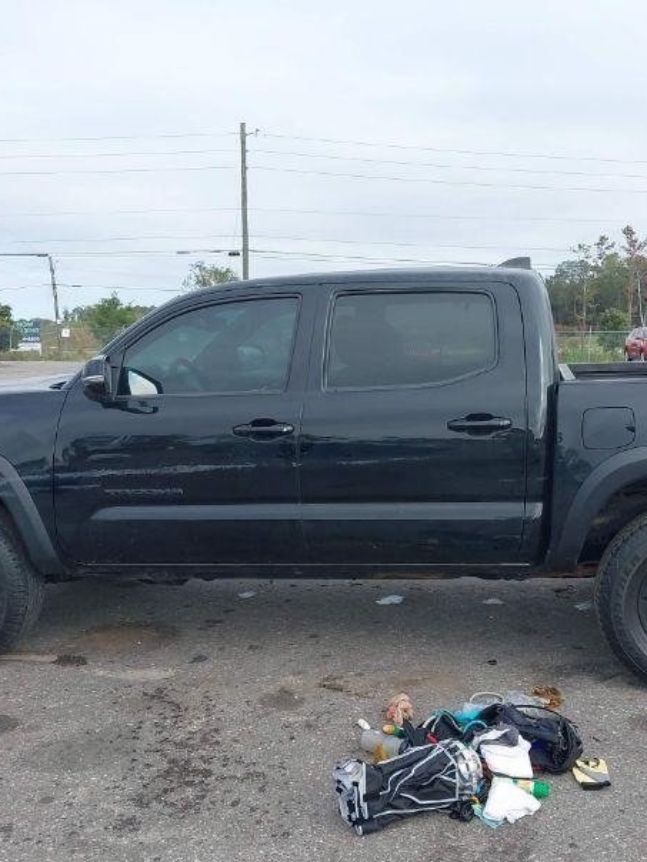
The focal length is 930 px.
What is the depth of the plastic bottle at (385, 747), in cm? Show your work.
Opposite edges: (359, 732), (406, 747)
True span ≈ 18.3 cm
Span in pixels = √((406 - 359)² + (747 - 732)²) = 49 px
Distance = focal length · true span / span in pixels = 930 · 18.3 / 49 = 347.3 cm
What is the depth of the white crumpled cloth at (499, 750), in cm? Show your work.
Opposite edges: (473, 746), (530, 746)
True span ≈ 20.3 cm
Span in pixels = 530 - 473 = 57 px
Distance = focal length · true span / span in pixels = 930 · 20.3 / 57 = 331.2 cm
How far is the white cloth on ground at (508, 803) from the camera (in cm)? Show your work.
Opposite edges: (482, 806), (540, 806)
True span ≈ 19.6 cm
Span in pixels = 540 - 482 = 58 px
Distance = focal length · true span / span in pixels = 930 · 19.6 / 58 = 314.3 cm
